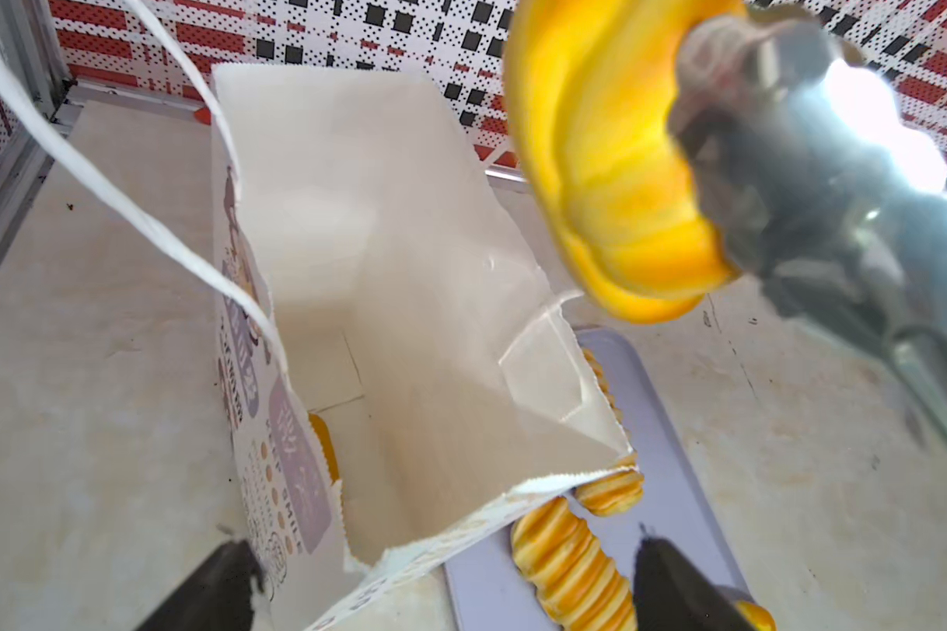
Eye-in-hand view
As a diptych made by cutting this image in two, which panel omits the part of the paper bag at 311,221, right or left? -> right
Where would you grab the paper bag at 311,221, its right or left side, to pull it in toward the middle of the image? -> right
